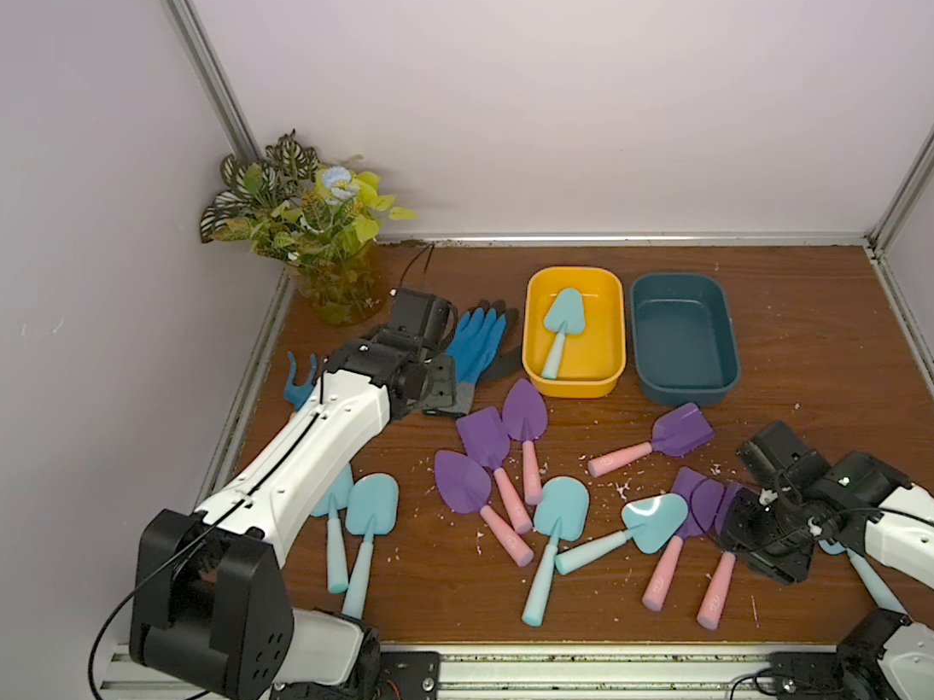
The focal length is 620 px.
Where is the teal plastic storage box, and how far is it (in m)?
(681, 325), 1.089 m
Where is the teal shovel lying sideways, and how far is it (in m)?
(649, 522), 0.868 m
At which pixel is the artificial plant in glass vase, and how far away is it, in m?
(318, 215), 0.996 m
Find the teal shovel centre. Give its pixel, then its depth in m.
(561, 508), 0.884 m
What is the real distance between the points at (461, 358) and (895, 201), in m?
0.859
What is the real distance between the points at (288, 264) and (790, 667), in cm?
90.8
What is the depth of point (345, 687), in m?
0.634
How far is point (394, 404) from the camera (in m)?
0.604
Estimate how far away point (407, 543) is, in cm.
86.2
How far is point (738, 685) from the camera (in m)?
0.748
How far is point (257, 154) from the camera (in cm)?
108.6
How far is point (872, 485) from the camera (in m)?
0.566
